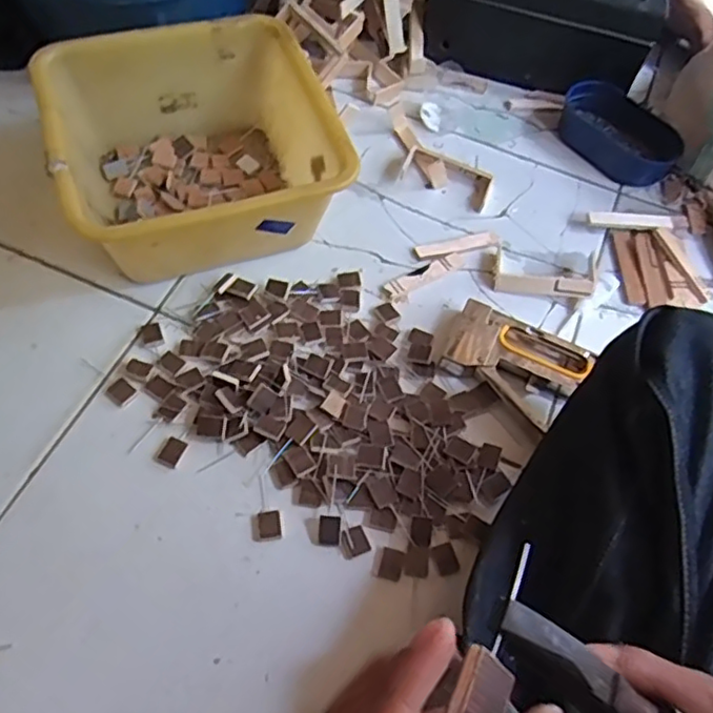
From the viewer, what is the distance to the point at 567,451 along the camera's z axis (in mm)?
496

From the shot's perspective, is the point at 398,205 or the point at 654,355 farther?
the point at 398,205

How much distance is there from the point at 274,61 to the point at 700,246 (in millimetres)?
525

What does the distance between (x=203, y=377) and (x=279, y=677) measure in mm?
263

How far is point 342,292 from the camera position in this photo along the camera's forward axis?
2.219 ft

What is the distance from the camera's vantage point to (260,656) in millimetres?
503

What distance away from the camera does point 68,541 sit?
1.734 ft

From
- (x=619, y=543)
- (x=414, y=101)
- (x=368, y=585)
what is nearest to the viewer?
(x=619, y=543)

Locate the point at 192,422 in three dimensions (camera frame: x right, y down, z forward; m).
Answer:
(-0.146, 0.059, 0.587)

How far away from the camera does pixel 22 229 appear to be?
68.4cm

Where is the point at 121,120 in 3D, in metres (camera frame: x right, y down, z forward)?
(-0.265, -0.267, 0.742)

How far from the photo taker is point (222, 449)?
0.58 metres

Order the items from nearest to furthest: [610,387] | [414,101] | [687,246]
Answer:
[610,387] < [687,246] < [414,101]

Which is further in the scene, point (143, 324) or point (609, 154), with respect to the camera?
point (609, 154)

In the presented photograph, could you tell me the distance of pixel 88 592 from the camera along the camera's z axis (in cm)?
51.1

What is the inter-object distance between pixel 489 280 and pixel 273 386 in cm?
27.4

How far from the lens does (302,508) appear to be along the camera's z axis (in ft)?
1.85

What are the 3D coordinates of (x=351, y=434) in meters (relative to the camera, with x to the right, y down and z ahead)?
(-0.004, 0.071, 0.596)

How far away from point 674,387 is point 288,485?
0.32 meters

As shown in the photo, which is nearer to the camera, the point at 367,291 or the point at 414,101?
the point at 367,291

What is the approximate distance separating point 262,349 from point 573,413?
28.9 centimetres

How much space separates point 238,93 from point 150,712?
62.6cm

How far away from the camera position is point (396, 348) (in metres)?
0.65
